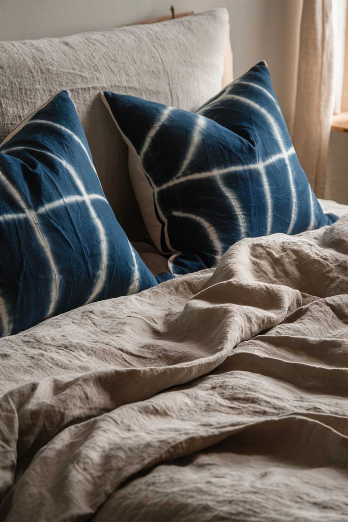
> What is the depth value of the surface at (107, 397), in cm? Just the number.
133.4
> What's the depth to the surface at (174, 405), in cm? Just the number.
132.4
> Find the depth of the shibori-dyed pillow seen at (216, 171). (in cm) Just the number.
194.2
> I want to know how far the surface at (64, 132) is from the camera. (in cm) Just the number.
176.2
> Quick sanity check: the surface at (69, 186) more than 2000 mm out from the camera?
No
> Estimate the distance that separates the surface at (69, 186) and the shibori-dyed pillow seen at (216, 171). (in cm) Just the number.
38.9
